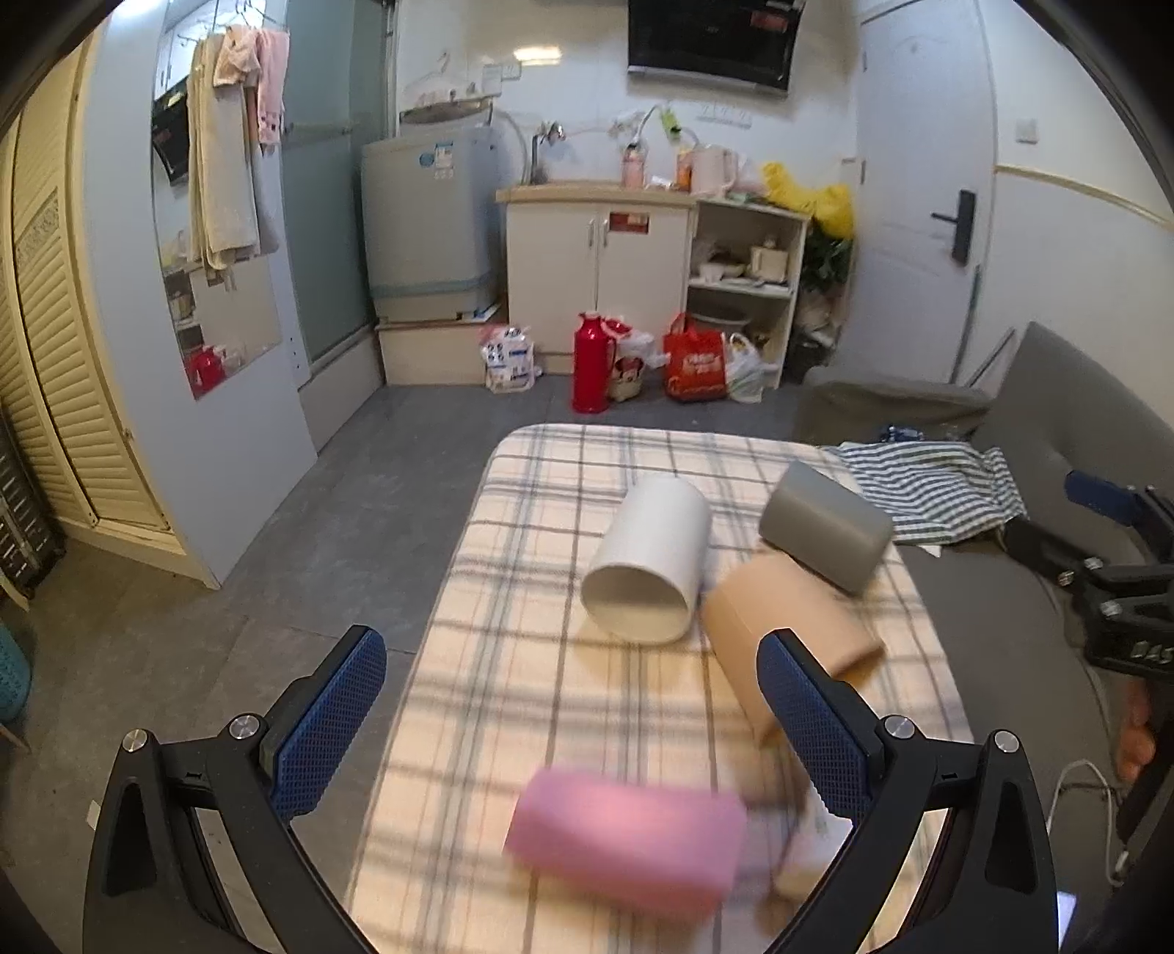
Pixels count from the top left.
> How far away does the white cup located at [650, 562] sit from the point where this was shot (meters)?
0.25m.
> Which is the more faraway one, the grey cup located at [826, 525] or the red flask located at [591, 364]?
The red flask.
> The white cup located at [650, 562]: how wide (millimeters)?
68mm.
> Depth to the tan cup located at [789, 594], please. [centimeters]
22cm.
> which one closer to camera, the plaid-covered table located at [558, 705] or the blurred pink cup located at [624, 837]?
The blurred pink cup.
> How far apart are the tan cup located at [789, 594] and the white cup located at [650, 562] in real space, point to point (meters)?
0.08m.
